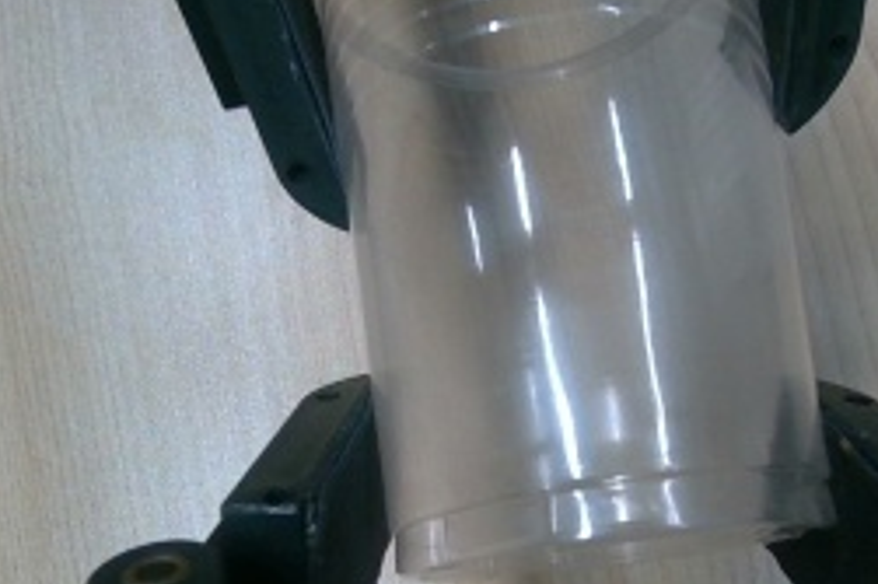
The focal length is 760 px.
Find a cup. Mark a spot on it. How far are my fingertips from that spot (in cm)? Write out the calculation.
Where the fingertips would meet: pixel (565, 456), depth ≈ 11.2 cm
Cup: pixel (561, 145), depth ≈ 8.2 cm
Ahead = object depth - fingertip depth = 8.2 - 11.2 = -3.0 cm
Right of the fingertips ≈ -0.3 cm
Down from the fingertips ≈ -3.6 cm
Straight-line distance = √(ahead² + right² + down²) = √((-3.0)² + (-0.3)² + (-3.6)²) = 4.7 cm
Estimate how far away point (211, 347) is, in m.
0.174
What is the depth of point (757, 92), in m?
0.088
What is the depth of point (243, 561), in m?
0.072
